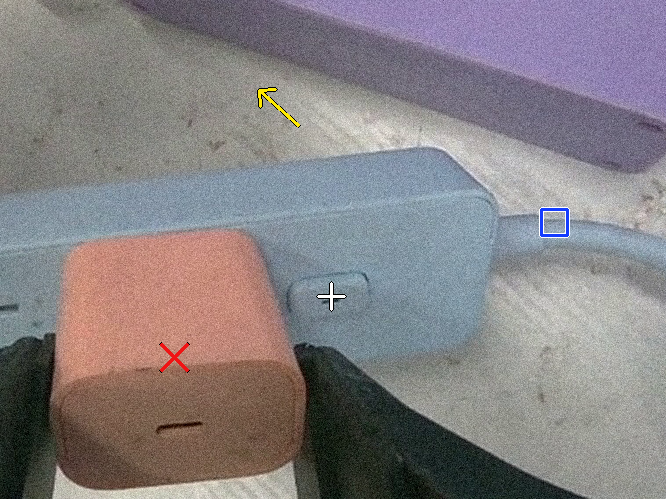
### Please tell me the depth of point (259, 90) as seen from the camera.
23.9 centimeters

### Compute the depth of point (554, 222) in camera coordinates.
20.8 centimeters

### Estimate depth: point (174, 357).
11.9 centimeters

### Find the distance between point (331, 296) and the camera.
16.6 centimeters

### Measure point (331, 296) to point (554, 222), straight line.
7.2 centimeters

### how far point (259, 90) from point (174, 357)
13.7 centimeters

